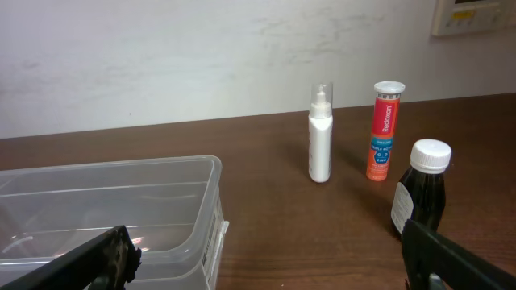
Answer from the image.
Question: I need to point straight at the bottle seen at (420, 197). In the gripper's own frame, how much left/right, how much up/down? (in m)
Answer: The sideways and vertical offset from the gripper's axis to the bottle seen at (420, 197) is 0.157m right and 0.079m down.

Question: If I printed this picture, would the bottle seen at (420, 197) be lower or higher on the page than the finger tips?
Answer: The bottle seen at (420, 197) is higher in the picture.

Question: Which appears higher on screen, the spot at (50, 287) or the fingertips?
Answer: In the frame, the fingertips appear higher than the spot at (50, 287).

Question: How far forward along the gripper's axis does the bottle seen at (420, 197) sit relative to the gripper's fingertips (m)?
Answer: The forward distance from the fingertips along the gripper's axis to the bottle seen at (420, 197) is 0.134m.

